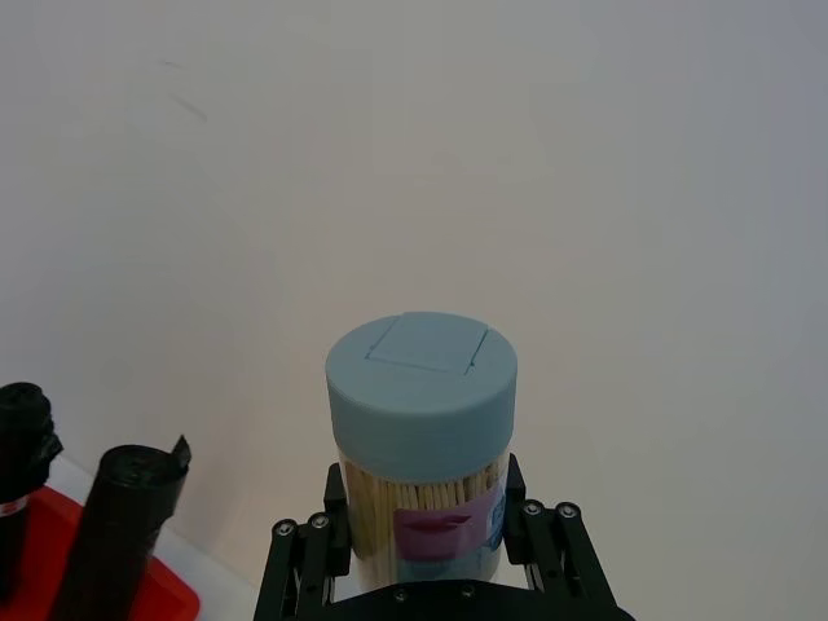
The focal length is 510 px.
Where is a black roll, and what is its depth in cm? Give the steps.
Pixel: (139, 479)
Endpoints: (82, 517), (154, 542)
Span in the image = √((154 - 82)² + (542 - 517)²) = 76 px
Physical span ≈ 4.3 cm
Depth = focal length × physical span / span in the image = 510 × 4.3 / 76 = 28.9 cm
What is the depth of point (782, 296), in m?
0.287
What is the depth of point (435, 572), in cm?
12.4
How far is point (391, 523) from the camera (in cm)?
12.0
